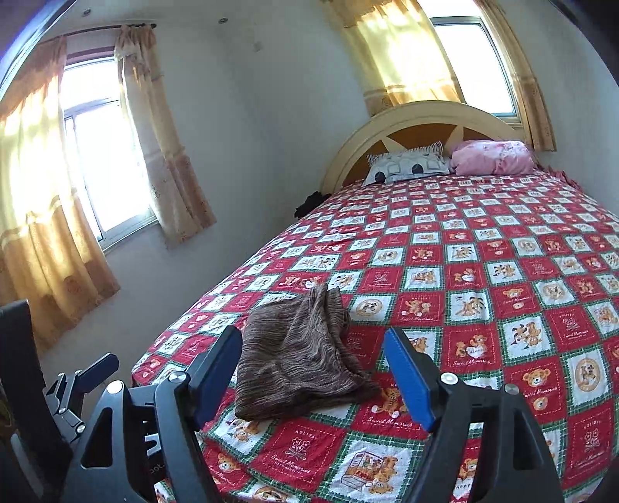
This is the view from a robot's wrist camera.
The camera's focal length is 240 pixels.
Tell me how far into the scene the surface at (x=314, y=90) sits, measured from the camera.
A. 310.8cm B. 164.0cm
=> B.
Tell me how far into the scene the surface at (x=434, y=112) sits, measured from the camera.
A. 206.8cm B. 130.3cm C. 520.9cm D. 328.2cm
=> B.
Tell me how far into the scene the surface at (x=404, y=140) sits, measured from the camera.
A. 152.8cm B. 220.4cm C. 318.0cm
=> A.
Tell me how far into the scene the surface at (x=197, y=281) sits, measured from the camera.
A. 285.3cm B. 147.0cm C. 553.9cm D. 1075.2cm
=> B.
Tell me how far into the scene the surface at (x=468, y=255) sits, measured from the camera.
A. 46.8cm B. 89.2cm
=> A.
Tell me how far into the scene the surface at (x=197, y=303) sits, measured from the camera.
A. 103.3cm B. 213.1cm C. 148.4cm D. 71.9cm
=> D.
